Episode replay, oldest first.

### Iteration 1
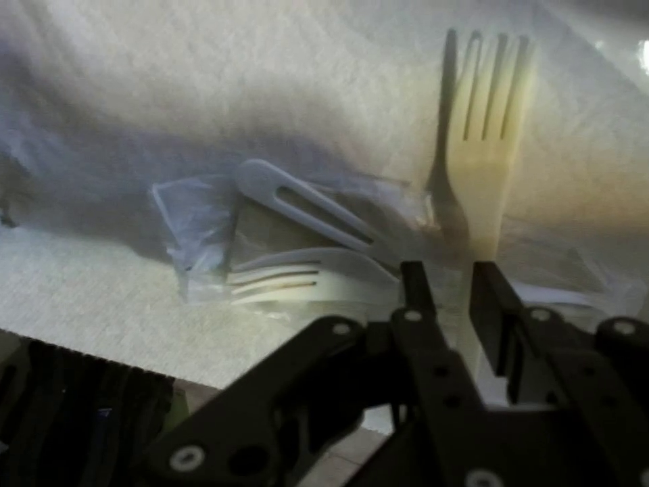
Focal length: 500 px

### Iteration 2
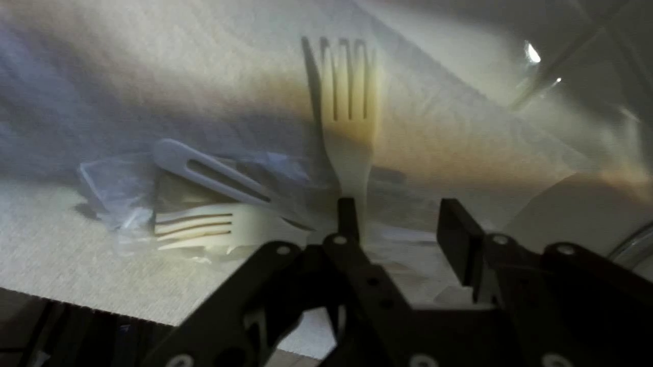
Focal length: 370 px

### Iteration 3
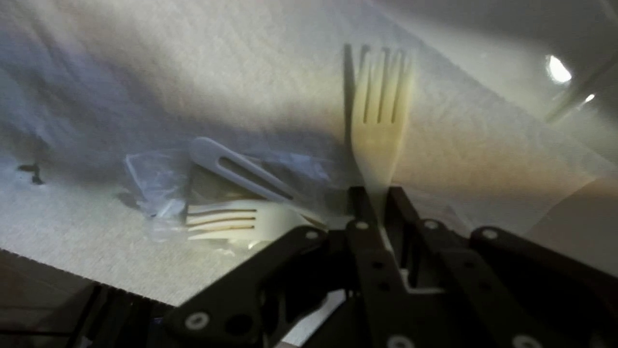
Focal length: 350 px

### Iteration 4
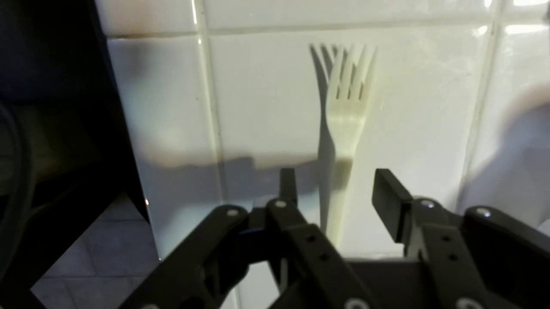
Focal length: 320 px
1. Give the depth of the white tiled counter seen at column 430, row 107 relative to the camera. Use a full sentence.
Relative to the camera, the white tiled counter seen at column 430, row 107 sits at a depth of 7.4 inches.
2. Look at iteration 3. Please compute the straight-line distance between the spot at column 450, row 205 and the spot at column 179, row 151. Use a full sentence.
Between the spot at column 450, row 205 and the spot at column 179, row 151, the distance is 4.5 inches.
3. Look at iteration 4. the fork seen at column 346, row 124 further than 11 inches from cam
no
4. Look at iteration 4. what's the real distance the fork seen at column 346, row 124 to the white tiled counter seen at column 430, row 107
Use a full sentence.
The vector from the fork seen at column 346, row 124 to the white tiled counter seen at column 430, row 107 has a length of 2.0 inches.
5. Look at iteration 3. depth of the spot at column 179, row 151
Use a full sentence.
Along the camera's viewing axis, the spot at column 179, row 151 is 5.4 inches out.
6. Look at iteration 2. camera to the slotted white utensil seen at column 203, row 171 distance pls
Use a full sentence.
Along the camera's viewing axis, the slotted white utensil seen at column 203, row 171 is 5.4 inches out.
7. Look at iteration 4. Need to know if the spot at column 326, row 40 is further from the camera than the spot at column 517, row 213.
no
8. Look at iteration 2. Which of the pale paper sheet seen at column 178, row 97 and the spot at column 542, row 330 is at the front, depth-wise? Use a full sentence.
Between the pale paper sheet seen at column 178, row 97 and the spot at column 542, row 330, the lens is nearest to the spot at column 542, row 330.
